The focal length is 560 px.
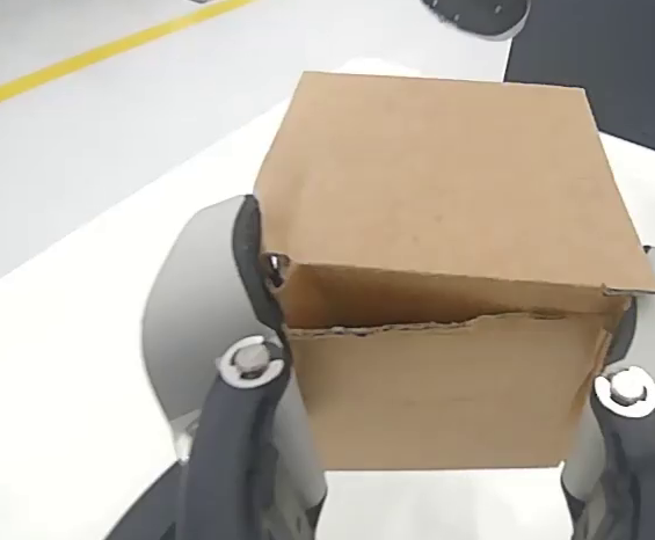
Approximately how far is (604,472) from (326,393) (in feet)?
0.204

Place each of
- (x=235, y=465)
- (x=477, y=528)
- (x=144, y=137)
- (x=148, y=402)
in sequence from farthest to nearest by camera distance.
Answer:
(x=144, y=137), (x=148, y=402), (x=477, y=528), (x=235, y=465)

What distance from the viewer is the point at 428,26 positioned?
248.3 cm

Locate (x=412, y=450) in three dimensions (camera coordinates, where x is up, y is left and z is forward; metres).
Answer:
(-0.046, -0.021, 0.141)

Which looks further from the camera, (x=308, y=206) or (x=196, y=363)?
(x=308, y=206)

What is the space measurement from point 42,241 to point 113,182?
256mm

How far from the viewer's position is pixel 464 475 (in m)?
0.316

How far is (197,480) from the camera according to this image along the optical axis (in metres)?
0.080

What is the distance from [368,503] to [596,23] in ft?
3.427

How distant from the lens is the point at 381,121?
137mm

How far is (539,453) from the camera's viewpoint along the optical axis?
0.138 meters

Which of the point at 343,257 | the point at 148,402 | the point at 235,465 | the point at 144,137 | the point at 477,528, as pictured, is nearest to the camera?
the point at 235,465

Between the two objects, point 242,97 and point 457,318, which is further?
point 242,97

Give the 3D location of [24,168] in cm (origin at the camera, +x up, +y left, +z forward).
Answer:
(28.2, 83.1, 168.1)

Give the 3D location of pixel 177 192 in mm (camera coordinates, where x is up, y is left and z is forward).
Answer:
(67, 128, 512)

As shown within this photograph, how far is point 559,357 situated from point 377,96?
0.081m

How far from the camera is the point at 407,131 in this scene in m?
0.133

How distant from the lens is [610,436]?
0.259ft

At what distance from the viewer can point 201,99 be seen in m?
1.961

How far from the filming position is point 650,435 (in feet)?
0.251

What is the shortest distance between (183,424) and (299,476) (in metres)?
0.021

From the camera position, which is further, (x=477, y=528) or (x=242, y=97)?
(x=242, y=97)

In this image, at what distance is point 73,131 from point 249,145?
1460mm
